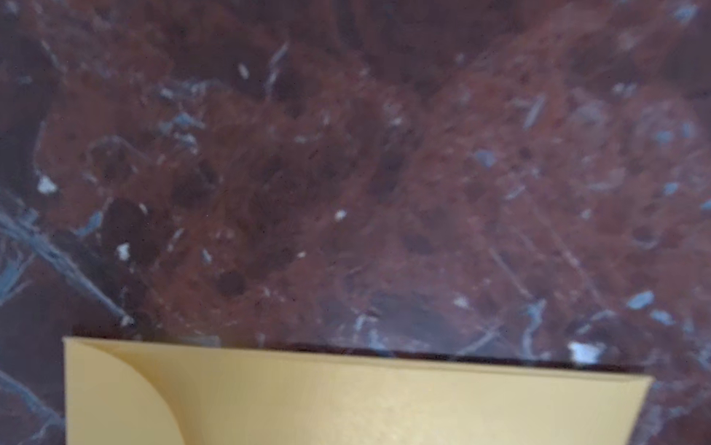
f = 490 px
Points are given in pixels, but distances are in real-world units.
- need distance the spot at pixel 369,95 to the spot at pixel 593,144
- approx. 3.9 centimetres
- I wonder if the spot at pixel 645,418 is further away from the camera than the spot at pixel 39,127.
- yes
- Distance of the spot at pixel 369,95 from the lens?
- approx. 8.5 centimetres
